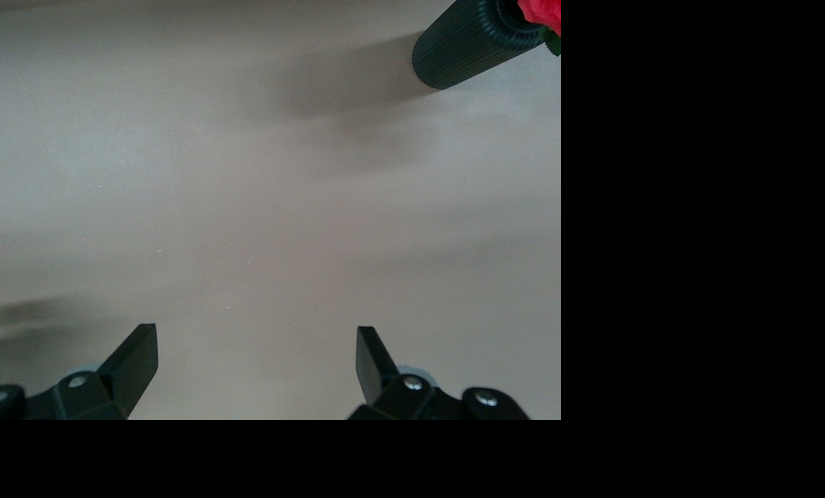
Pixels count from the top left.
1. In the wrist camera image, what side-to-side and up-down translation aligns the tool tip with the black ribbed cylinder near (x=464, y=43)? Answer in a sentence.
The in-plane displacement between the gripper axis and the black ribbed cylinder near (x=464, y=43) amounts to 226 mm to the right and 228 mm up.
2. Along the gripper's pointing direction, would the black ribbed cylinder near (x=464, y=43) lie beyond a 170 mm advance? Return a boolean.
True
